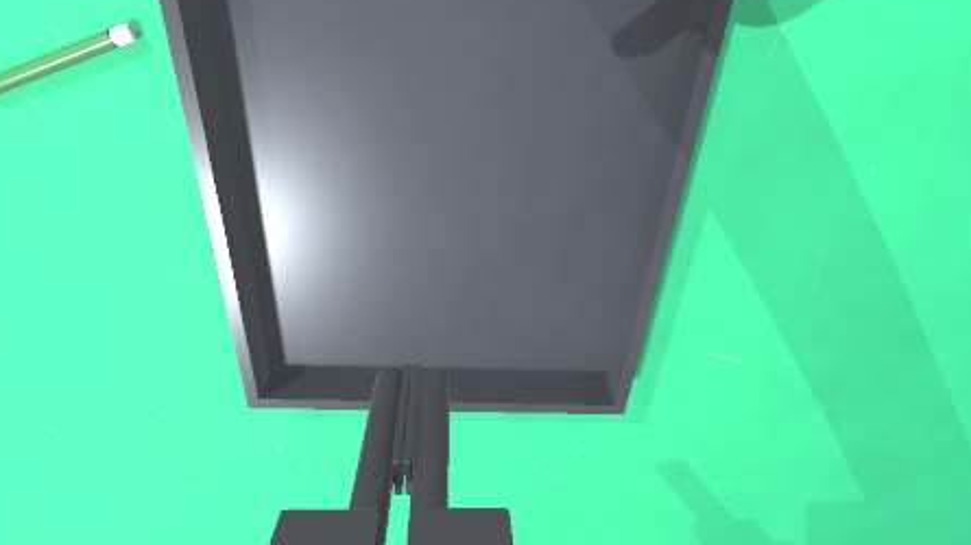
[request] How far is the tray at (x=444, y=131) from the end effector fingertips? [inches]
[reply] 6.5 inches
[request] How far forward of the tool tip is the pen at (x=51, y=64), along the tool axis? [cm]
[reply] 15.6 centimetres
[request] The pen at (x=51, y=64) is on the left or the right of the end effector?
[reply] Left
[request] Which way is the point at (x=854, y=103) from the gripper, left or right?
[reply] Right
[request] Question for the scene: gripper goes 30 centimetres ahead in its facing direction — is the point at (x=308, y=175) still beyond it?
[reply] No
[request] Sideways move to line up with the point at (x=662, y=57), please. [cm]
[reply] Right: 11.1 centimetres
